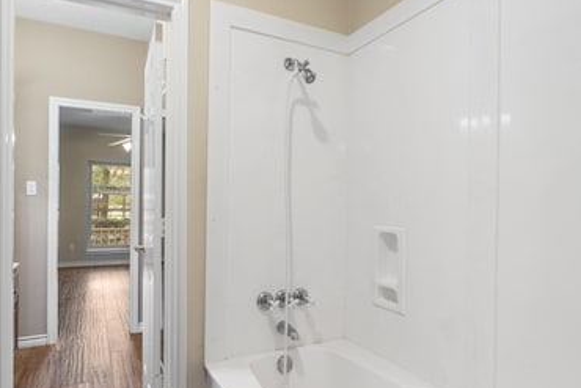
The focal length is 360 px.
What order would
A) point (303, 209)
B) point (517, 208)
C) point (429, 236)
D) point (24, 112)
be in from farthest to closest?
point (24, 112), point (303, 209), point (429, 236), point (517, 208)

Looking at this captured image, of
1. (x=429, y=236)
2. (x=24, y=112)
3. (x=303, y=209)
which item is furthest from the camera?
(x=24, y=112)

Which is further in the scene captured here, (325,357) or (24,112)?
(24,112)

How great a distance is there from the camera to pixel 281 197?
5.75 ft

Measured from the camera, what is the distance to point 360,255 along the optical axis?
1833 mm

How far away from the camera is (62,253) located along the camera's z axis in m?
6.58

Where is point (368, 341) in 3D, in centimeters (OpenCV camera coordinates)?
(36, 73, 177)

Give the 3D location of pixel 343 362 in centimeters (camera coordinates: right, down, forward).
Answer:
(23, 80, 169)

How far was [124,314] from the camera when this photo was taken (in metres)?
3.72

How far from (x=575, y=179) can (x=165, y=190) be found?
140 centimetres

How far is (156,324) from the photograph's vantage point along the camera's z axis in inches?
62.8

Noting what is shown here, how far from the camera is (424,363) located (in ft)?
4.91

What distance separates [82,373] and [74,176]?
544 cm

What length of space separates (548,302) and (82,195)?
752 centimetres

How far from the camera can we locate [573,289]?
1105 mm

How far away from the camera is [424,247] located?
5.03ft

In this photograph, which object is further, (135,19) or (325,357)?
(135,19)

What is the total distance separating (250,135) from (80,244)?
21.8 ft

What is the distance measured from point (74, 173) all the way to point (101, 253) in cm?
171

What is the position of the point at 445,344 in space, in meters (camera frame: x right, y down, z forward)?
(0.57, 0.58, 1.42)

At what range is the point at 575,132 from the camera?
1.12 meters

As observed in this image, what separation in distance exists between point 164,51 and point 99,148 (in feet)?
20.5

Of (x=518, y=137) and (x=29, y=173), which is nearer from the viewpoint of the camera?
(x=518, y=137)
